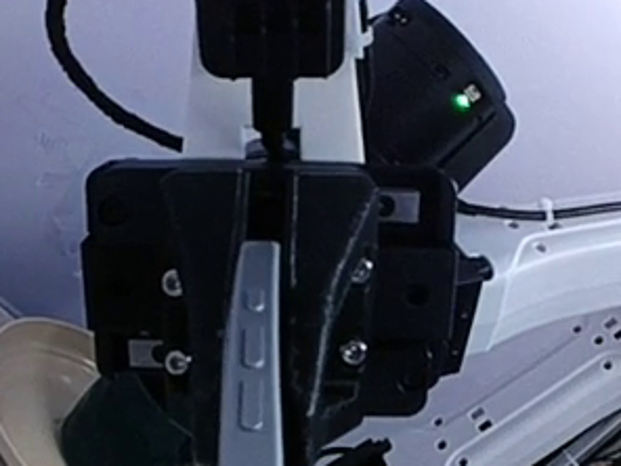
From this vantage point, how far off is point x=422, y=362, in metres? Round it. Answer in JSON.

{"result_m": 0.20}

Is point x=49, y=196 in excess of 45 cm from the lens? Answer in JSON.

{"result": true}

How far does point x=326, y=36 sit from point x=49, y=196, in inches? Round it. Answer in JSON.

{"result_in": 19}

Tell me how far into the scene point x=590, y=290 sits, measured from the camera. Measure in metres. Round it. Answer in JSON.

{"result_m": 0.36}

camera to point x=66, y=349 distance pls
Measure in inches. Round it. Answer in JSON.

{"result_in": 21}

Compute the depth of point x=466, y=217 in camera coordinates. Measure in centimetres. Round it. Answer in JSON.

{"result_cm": 34}

